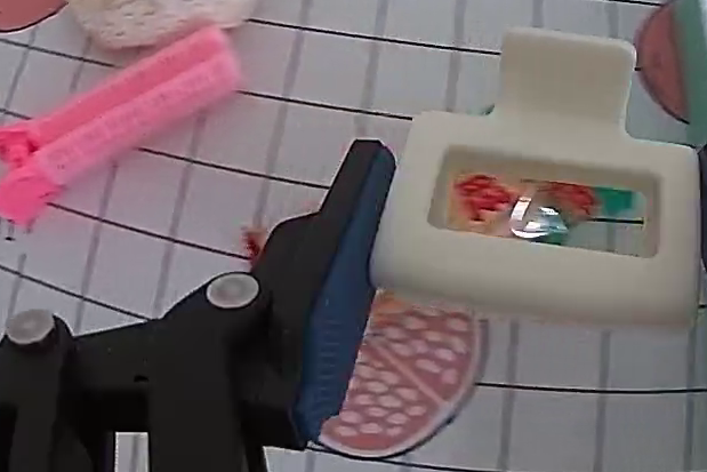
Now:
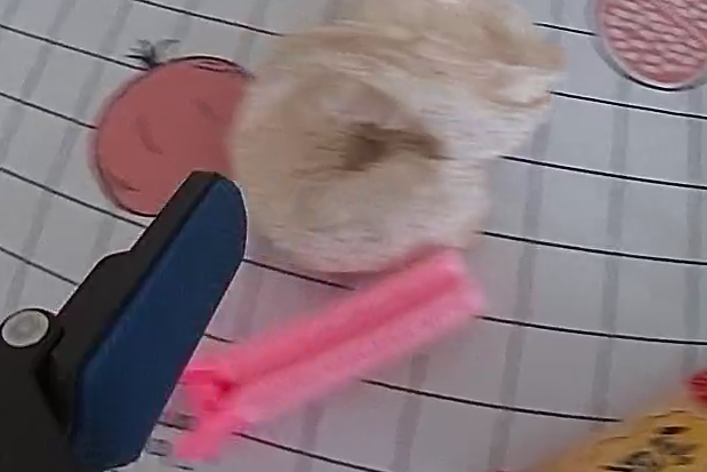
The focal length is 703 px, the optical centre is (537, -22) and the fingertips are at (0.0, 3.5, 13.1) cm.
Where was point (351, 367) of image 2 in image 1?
[122, 129]
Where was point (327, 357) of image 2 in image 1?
[107, 114]
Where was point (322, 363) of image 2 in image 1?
[103, 120]
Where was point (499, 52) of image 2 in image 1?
out of view
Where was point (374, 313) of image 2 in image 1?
[144, 80]
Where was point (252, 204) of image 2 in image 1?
[73, 4]
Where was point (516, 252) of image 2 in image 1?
[289, 37]
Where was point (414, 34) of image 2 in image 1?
out of view
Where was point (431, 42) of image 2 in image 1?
out of view
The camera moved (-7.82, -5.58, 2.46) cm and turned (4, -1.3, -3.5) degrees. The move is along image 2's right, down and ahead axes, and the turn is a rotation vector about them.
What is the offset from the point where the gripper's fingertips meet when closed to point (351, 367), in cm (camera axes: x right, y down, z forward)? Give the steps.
Same point in image 1: (122, 129)
Lens distortion: too large to triangulate
Estimated depth ≈ 16.9 cm
Right of the camera ≈ -5.2 cm
Down from the camera ≈ 10.8 cm
From the fingertips = (right, down, depth) − fingertips = (-5.2, 10.8, 16.9) − (0.0, 3.5, 13.1) = (-5.2, 7.3, 3.8) cm
Between the fingers? no
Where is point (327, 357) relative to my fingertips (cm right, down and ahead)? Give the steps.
Same point in image 1: (107, 114)
Lens distortion: too large to triangulate
Estimated depth ≈ 16.8 cm
Right of the camera ≈ -5.8 cm
Down from the camera ≈ 10.5 cm
From the fingertips = (right, down, depth) − fingertips = (-5.8, 10.5, 16.8) − (0.0, 3.5, 13.1) = (-5.8, 7.0, 3.7) cm
Between the fingers? no
